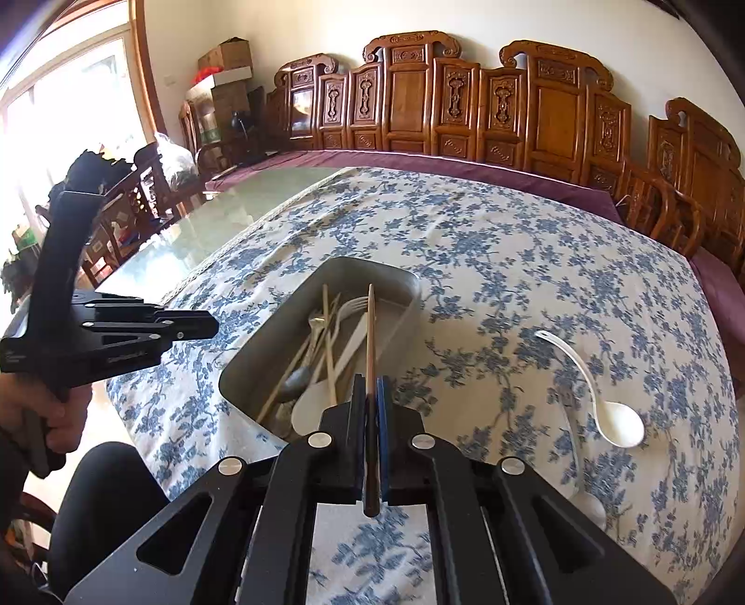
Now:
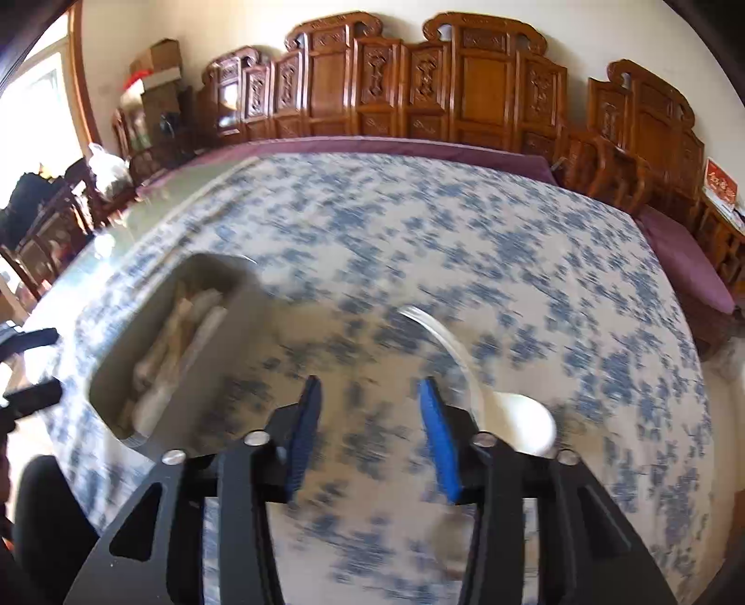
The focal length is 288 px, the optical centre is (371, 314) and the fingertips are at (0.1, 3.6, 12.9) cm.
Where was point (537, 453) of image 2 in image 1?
[630, 448]
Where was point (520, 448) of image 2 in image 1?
[617, 443]
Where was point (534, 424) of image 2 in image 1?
[631, 426]
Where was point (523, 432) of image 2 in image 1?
[621, 431]
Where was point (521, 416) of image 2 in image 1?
[622, 419]
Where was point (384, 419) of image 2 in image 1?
[531, 420]
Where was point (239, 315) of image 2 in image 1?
[407, 323]
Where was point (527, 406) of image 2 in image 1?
[627, 413]
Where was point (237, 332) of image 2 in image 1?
[403, 340]
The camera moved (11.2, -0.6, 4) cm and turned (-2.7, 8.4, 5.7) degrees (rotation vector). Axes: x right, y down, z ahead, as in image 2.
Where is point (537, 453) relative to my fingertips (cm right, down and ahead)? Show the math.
Match in image 1: (630, 448)
Lens distortion: too large to triangulate
Depth ≈ 15.6 cm
Right of the camera ≈ 11.4 cm
Down from the camera ≈ 9.6 cm
From the fingertips = (right, down, depth) - fingertips = (11.4, 9.6, 15.6) - (0.1, 3.6, 12.9) = (11.3, 6.0, 2.7) cm
Would closing now pinch that exact spot? no
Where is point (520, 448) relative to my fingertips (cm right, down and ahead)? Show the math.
Match in image 1: (617, 443)
Lens distortion: too large to triangulate
Depth ≈ 16.5 cm
Right of the camera ≈ 10.4 cm
Down from the camera ≈ 9.4 cm
From the fingertips = (right, down, depth) - fingertips = (10.4, 9.4, 16.5) - (0.1, 3.6, 12.9) = (10.3, 5.8, 3.6) cm
Would closing now pinch that exact spot? no
